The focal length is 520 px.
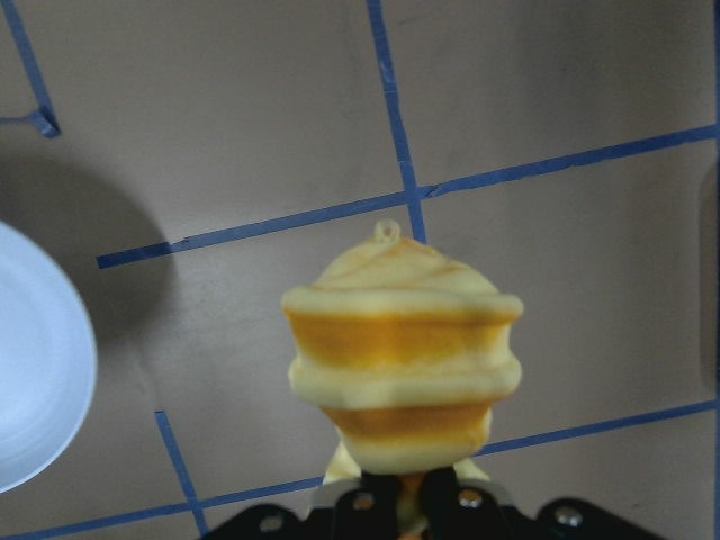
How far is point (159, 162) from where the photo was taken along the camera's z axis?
38.6 cm

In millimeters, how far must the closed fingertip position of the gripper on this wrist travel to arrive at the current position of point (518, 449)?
355

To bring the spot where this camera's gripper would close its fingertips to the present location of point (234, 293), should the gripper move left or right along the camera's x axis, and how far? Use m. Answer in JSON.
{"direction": "left", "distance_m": 0.117}

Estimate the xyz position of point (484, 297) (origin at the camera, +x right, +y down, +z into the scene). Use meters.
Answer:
(0.030, 0.008, 0.131)

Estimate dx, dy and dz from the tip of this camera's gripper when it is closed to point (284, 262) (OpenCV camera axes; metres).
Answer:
(-0.077, -0.063, 0.253)

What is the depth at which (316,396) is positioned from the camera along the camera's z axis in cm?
12.6

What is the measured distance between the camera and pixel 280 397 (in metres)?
0.450

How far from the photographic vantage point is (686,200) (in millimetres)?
408

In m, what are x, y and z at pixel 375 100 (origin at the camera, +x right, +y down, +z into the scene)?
(0.006, -0.121, 0.378)

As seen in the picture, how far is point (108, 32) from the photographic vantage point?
358mm

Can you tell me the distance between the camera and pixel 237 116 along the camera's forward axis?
14.88 inches

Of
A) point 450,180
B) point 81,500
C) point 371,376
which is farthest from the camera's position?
point 81,500

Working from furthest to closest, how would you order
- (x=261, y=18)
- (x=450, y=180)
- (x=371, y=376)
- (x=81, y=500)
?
(x=81, y=500) > (x=450, y=180) > (x=261, y=18) > (x=371, y=376)

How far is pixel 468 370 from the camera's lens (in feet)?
0.415

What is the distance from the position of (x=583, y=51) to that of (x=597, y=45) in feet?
0.036

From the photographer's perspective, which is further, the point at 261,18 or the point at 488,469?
the point at 488,469

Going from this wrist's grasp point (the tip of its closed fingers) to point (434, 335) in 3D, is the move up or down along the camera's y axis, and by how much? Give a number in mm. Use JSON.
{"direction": "up", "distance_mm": 43}

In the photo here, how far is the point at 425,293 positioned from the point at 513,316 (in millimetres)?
27

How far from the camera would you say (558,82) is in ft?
1.241

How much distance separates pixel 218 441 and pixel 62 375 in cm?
14.0

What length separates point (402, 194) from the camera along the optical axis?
1.309ft

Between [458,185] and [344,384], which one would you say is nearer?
[344,384]

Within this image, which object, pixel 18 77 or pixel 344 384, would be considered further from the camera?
pixel 18 77

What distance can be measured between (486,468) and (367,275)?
1.333 ft

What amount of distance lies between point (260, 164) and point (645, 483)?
1.491 feet

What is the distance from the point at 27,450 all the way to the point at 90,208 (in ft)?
0.646

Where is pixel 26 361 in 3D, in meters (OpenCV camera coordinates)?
(-0.277, 0.077, 0.420)
